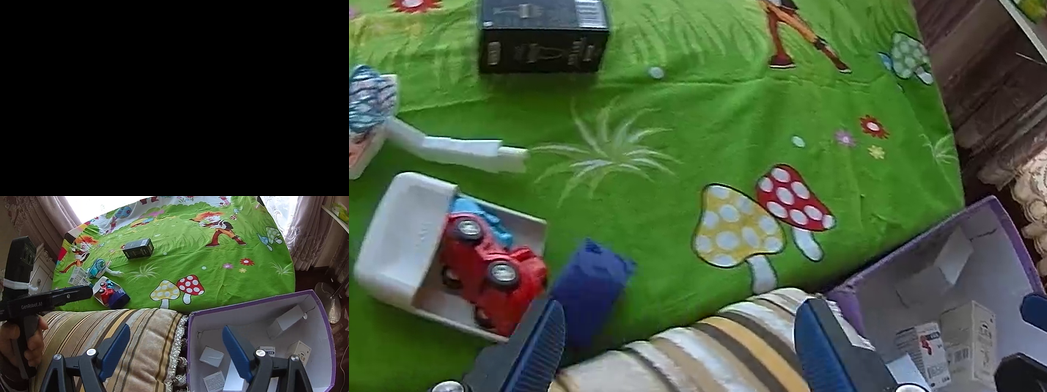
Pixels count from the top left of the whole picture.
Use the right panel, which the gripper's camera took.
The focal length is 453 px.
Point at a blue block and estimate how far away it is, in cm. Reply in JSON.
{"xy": [591, 280], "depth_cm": 20.0}
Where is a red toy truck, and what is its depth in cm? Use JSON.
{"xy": [491, 268], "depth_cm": 17.0}
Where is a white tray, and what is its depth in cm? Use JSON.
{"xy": [406, 243], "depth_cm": 17.5}
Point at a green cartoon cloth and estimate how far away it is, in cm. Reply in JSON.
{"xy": [686, 89], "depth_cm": 32.3}
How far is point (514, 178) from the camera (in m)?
0.238
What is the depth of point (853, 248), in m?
0.307
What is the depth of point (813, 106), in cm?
37.4
